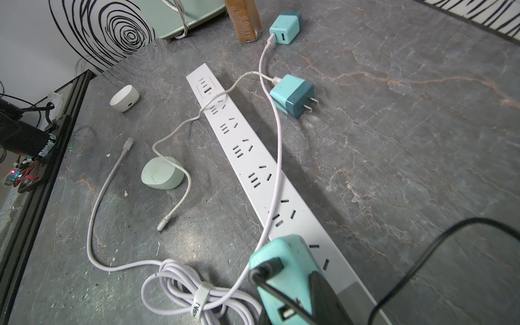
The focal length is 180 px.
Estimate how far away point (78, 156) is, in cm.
37.1
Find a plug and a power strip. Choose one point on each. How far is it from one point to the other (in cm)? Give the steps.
Plug: pixel (286, 27), depth ≈ 28.9 cm
Power strip: pixel (253, 164), depth ≈ 20.4 cm
Offset across the image ≈ 20.7 cm
Depth offset = 28.9 − 20.4 = 8.5 cm
Straight-line distance = √(offset across the image² + depth offset²) = √(20.7² + 8.5²) = 22.4 cm
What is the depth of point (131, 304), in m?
0.21
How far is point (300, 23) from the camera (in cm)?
30.2
